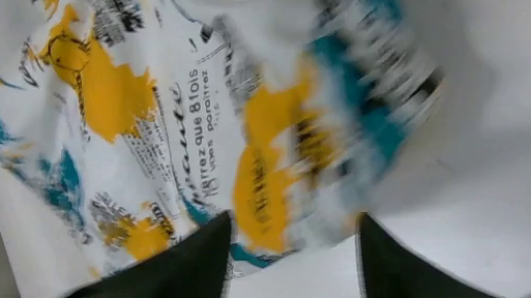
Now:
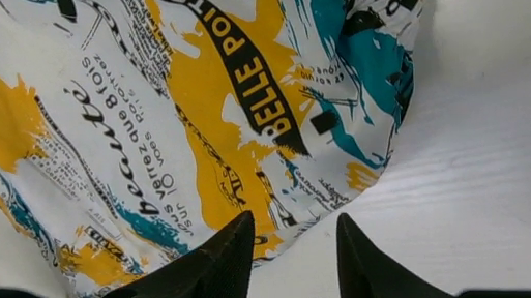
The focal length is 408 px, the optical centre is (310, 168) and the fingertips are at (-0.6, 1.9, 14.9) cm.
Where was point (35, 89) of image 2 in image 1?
[156, 81]
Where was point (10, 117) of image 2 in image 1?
[123, 99]
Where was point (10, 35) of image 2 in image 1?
[152, 38]
